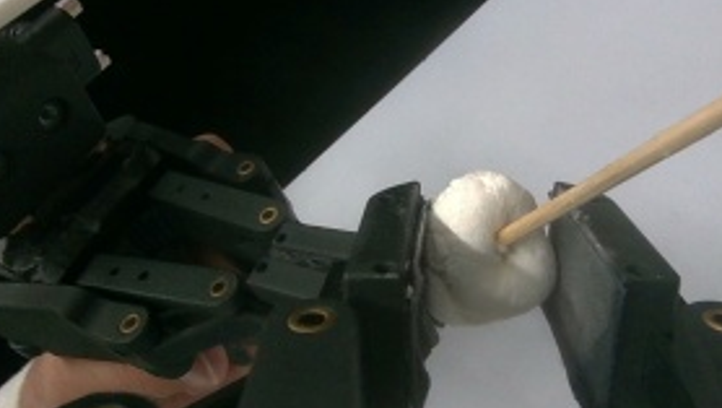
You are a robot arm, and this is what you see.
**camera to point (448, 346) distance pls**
24.9 centimeters.

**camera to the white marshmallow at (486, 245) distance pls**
9.4 centimeters.

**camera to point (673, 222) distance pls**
20.7 centimeters.

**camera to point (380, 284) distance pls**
7.5 centimeters.

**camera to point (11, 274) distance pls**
14.5 centimeters.

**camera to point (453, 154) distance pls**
33.3 centimeters.

